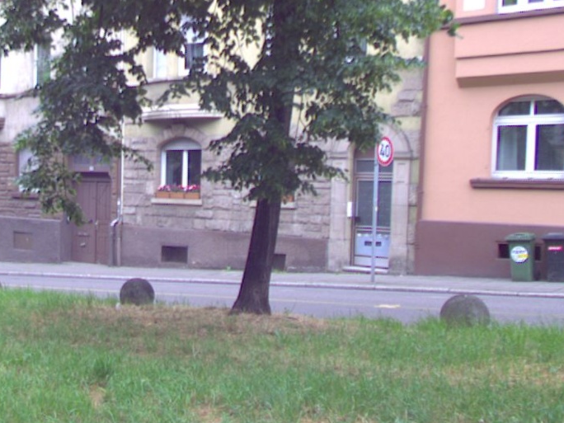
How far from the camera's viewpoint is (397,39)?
7731 mm

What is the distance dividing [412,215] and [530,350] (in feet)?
39.7

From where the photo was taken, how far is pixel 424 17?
8.02 meters

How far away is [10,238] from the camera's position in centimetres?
2612

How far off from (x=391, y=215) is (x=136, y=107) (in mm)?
12105

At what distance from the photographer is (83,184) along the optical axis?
9501 mm

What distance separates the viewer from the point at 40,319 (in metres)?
8.79

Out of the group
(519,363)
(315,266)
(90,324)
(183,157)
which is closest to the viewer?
(519,363)

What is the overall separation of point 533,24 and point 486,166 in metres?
2.88

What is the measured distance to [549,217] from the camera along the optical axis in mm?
17644

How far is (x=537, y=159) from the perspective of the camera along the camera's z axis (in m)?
18.0

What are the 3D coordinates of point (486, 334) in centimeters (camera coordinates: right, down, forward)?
(178, 108, 788)

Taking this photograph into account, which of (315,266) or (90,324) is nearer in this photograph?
(90,324)

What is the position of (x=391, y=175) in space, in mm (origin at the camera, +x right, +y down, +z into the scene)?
(2391, -796, 19612)

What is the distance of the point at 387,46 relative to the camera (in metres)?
7.74

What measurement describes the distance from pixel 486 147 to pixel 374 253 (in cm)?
348

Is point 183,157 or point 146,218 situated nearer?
point 146,218

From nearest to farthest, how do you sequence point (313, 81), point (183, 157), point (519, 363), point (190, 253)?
1. point (519, 363)
2. point (313, 81)
3. point (190, 253)
4. point (183, 157)

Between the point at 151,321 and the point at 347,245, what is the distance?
38.0 ft

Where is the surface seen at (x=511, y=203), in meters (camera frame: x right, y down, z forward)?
(4.55, -0.16, 18.01)

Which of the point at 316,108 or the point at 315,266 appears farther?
the point at 315,266

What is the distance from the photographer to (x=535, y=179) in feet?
57.9

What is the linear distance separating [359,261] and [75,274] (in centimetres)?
760
